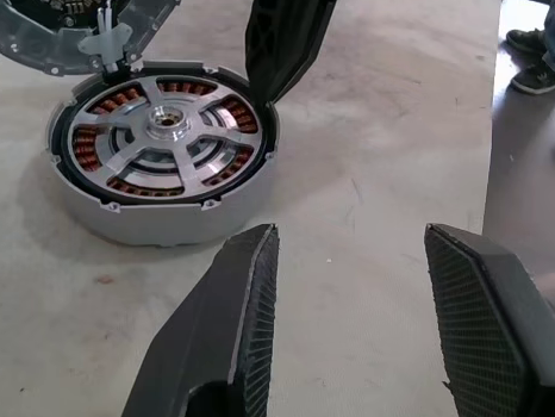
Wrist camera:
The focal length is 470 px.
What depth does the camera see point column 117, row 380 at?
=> around 142mm
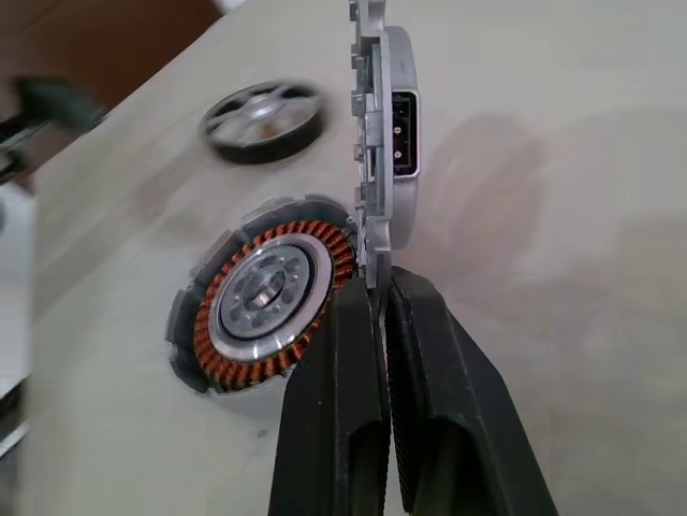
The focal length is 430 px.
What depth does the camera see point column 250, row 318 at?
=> around 158mm
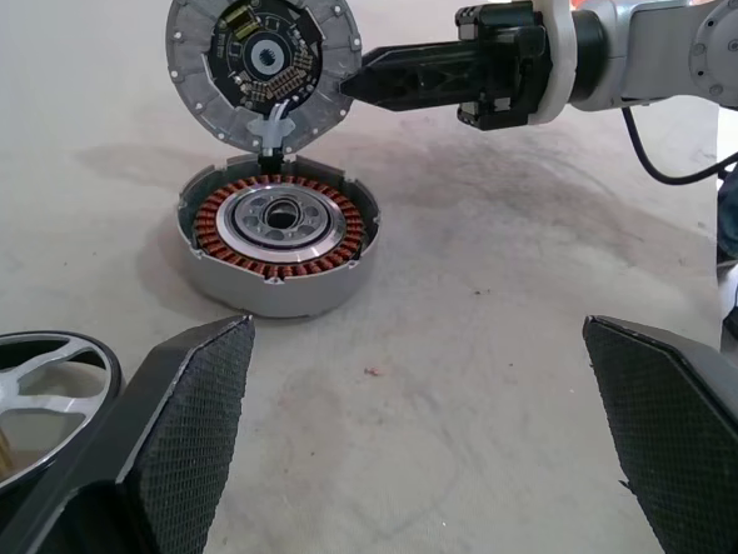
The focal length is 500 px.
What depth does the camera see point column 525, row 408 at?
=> around 183mm
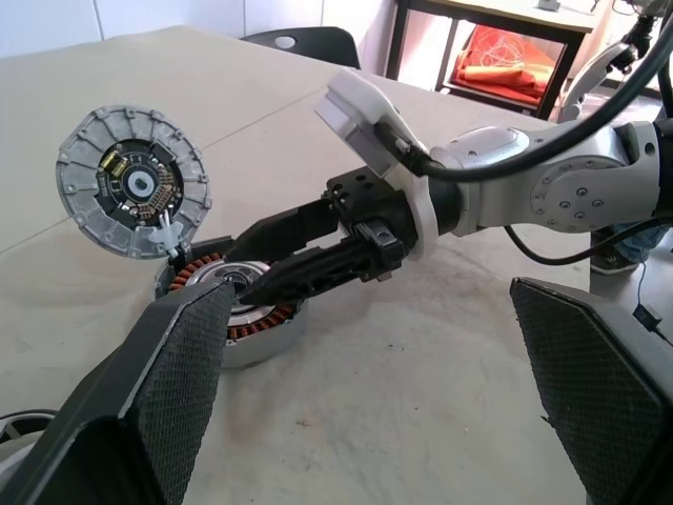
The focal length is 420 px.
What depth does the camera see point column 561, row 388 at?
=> around 80mm
